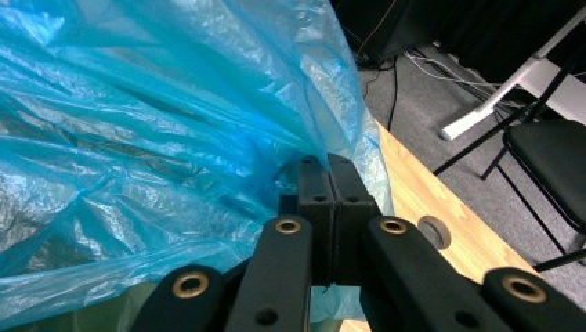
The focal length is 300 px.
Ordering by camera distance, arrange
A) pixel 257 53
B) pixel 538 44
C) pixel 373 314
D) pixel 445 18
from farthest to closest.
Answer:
pixel 445 18, pixel 538 44, pixel 257 53, pixel 373 314

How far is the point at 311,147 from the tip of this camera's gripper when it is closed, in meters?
0.026

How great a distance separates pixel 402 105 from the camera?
62.63 inches

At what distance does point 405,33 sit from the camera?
160.6 centimetres

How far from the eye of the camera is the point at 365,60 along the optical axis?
65.31 inches

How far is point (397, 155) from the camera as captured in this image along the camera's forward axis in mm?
479

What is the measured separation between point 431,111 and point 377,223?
174.0 cm

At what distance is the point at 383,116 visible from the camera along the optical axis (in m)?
1.496

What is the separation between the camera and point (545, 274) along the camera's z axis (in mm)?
1146

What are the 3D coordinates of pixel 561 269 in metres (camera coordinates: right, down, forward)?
(1.065, 0.409, 1.181)

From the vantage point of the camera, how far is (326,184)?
0.093 metres

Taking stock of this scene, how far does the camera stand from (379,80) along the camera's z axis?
166.4 centimetres

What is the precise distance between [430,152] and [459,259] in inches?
44.59

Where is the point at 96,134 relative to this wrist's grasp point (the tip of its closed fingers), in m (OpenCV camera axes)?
(-0.121, -0.024, 0.057)

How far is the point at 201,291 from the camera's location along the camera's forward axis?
5.6cm

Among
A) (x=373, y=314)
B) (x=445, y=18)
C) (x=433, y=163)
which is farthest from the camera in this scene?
(x=445, y=18)

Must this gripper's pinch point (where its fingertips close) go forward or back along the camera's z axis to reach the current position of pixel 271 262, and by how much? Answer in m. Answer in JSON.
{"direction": "back", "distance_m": 0.052}

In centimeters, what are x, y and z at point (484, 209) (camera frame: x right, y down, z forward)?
(83.0, 19.0, 129.1)

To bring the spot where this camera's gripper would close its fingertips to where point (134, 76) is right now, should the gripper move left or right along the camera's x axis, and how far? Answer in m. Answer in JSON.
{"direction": "left", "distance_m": 0.097}

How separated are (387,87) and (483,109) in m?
0.521

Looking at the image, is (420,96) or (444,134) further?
(420,96)

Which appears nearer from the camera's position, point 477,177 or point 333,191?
point 333,191

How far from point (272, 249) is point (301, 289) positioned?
13mm

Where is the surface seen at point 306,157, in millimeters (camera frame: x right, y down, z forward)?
(6, -4, 136)

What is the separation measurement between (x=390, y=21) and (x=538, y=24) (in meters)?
0.850

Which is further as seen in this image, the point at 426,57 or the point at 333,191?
the point at 426,57

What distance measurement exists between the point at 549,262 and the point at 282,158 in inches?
41.51
